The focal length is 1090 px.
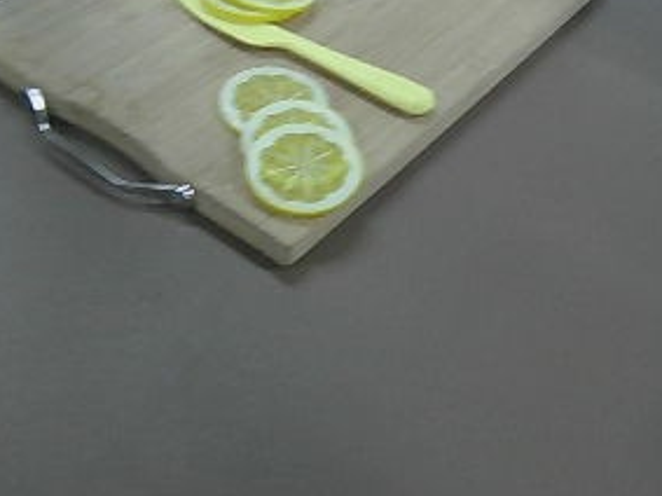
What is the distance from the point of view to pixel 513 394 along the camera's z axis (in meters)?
0.50

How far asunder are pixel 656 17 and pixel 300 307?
34.8cm

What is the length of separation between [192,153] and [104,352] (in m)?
0.12

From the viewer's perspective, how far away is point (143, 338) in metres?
0.51

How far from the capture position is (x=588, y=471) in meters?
0.47

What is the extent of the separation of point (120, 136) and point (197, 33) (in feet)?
0.29

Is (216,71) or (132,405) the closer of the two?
(132,405)

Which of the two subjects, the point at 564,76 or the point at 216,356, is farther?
the point at 564,76

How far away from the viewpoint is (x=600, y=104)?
0.64m

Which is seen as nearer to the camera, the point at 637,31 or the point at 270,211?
the point at 270,211

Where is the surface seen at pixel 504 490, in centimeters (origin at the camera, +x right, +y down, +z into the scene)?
(7.4, 10.4, 46.4)

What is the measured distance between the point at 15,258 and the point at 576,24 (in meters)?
0.38

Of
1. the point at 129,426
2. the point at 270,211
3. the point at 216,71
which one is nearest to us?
the point at 129,426

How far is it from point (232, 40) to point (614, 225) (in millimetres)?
237

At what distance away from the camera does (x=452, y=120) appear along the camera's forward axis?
1.992 feet

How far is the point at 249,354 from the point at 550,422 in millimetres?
140

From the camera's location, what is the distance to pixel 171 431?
1.552ft

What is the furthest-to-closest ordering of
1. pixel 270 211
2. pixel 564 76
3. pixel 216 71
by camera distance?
pixel 564 76 → pixel 216 71 → pixel 270 211

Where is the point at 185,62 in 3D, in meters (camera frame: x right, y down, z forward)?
(-0.079, -0.102, 0.608)

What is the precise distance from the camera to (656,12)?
2.333 feet

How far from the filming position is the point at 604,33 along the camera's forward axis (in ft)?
2.26

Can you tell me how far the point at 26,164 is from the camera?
57.2 centimetres

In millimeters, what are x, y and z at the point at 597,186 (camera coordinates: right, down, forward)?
(148, -35, 595)
